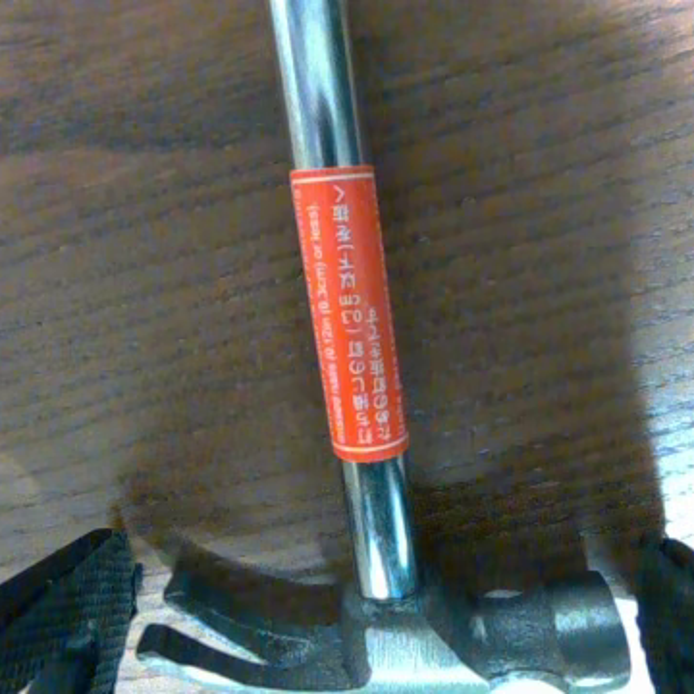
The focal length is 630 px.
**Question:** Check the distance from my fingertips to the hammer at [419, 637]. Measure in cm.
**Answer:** 1.4 cm

